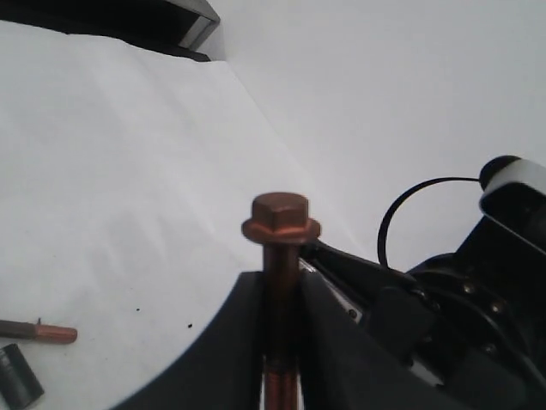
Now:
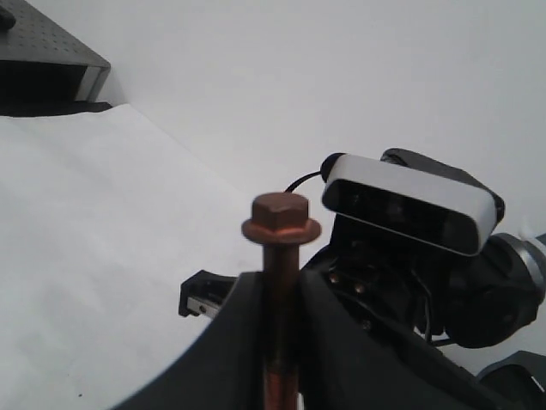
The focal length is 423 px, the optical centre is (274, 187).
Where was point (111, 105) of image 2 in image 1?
[210, 58]
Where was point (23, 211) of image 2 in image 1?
[120, 130]
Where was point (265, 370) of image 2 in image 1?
on the gripper
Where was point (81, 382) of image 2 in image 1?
[140, 298]
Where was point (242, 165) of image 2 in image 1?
[317, 149]
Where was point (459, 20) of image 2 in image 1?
out of view
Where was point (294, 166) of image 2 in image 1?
[368, 163]
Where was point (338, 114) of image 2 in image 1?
[431, 123]
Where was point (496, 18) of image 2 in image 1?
out of view
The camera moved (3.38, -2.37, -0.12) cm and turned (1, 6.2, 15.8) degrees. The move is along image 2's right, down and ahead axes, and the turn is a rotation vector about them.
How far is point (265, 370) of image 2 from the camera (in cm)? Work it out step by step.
Same point in image 1: it moves with the camera, so can't triangulate
Depth by eye: about 10.8 cm
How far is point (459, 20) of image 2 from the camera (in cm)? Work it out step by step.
Same point in image 1: out of view, so can't triangulate
Depth by eye: about 63.6 cm
